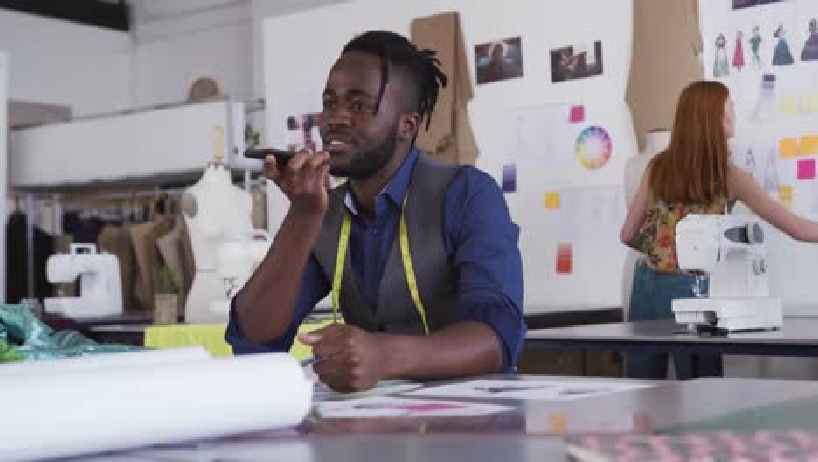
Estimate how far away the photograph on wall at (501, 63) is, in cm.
543.0
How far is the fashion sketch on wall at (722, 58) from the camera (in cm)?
462.3
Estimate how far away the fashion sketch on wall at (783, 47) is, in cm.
445.3
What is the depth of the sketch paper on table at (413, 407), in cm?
129.4
